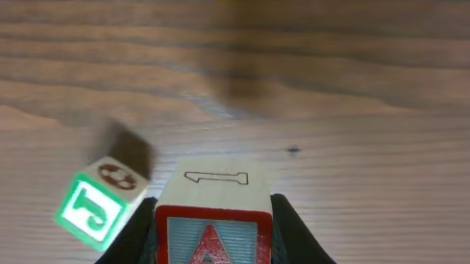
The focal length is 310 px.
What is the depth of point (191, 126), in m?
0.167
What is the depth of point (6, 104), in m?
0.181
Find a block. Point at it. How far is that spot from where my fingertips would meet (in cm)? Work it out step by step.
Where the fingertips would meet: at (206, 221), depth ~ 9.5 cm
Block: at (213, 209), depth ~ 7.7 cm
Forward = object depth - fingertip depth = 7.7 - 9.5 = -1.8 cm
Right of the fingertips ~ 0.2 cm
Down from the fingertips ~ -1.0 cm
Straight-line distance = sqrt(forward**2 + right**2 + down**2) = sqrt((-1.8)**2 + 0.2**2 + (-1.0)**2) = 2.1 cm
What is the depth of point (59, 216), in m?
0.149
